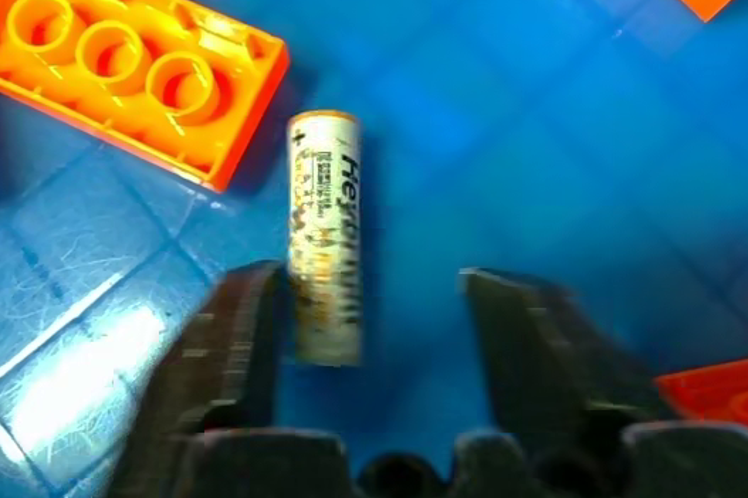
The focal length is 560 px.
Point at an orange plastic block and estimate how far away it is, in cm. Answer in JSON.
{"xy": [162, 75], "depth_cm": 10.9}
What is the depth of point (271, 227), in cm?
12.0
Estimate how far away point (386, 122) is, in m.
0.125
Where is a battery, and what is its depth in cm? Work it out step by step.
Location: (322, 138)
Opposite edges: (324, 111), (327, 365)
Apparent size = √((327 − 324)² + (365 − 111)²) = 254 px
Actual size ≈ 4.9 cm
Distance = focal length × actual size / apparent size = 560 × 4.9 / 254 = 10.8 cm
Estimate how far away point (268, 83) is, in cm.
11.4
